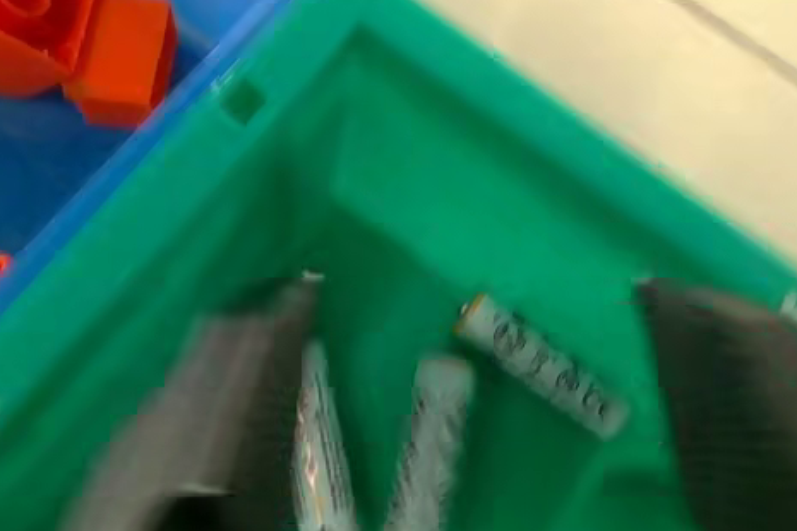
Need the battery at column 552, row 374's length. [millimeters] -> 52 millimetres.
The battery at column 552, row 374 width? [millimeters] -> 12 millimetres.
